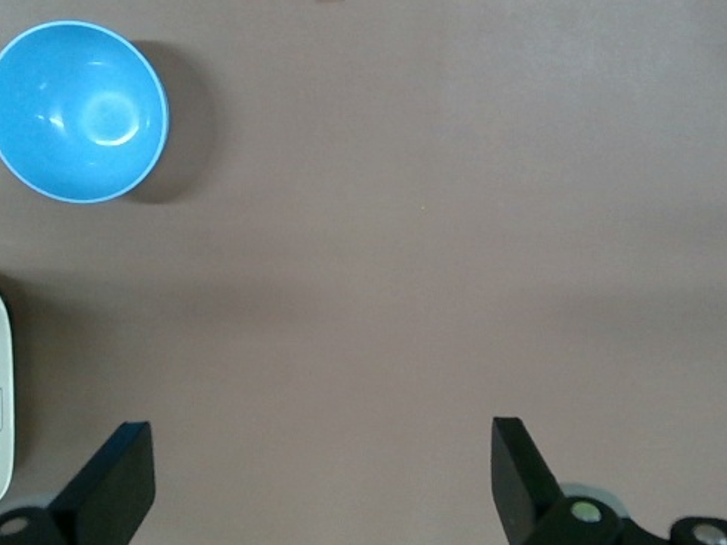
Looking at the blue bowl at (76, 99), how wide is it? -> 0.135 m
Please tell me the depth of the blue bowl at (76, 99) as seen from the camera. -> 0.466 m
